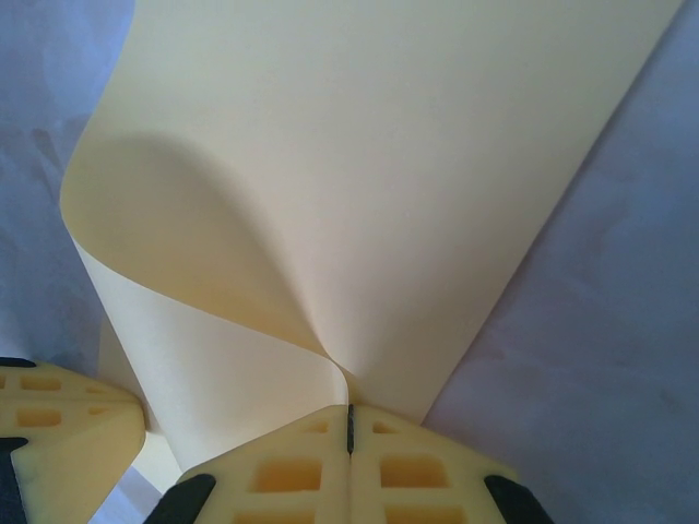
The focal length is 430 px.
Estimate the distance that separates the spot at pixel [255, 62] and the spot at pixel [59, 167].
1) 17 cm 2) 11 cm 3) 8 cm 4) 5 cm
Answer: 3
Please compute the straight-line distance between the spot at pixel [262, 277] and the spot at pixel [152, 100].
1) 18 cm 2) 9 cm 3) 5 cm
Answer: 3
Let me know the depth of the spot at pixel [152, 100].
1) 6 cm 2) 16 cm 3) 4 cm 4) 10 cm
Answer: 4
How far does the camera sit from the spot at pixel [546, 119]?
1) 12 cm 2) 6 cm
Answer: 2
I wonder if the spot at pixel [59, 167] is further away from the camera than the spot at pixel [255, 62].
1) Yes 2) No
Answer: 1
Need depth of the spot at pixel [551, 371] from the camera.
1) 21 cm 2) 36 cm 3) 7 cm 4) 12 cm
Answer: 3
is the spot at pixel [262, 277] behind the spot at pixel [131, 392] depth-wise
1) Yes 2) No
Answer: 2
Measure the spot at pixel [131, 392] to the spot at pixel [551, 371], straight line.
1) 12 cm 2) 24 cm
Answer: 1
